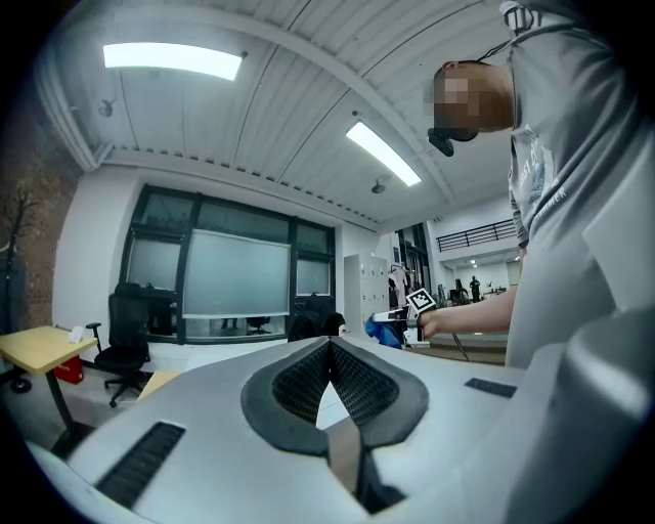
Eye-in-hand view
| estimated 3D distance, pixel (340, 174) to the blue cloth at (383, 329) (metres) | 2.56 |
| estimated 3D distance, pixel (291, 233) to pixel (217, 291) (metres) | 1.75 |
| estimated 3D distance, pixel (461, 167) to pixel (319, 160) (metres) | 2.35 |
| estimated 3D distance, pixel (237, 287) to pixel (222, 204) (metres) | 1.52 |
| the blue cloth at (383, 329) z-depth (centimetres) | 45 |
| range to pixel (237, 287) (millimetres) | 2340 |
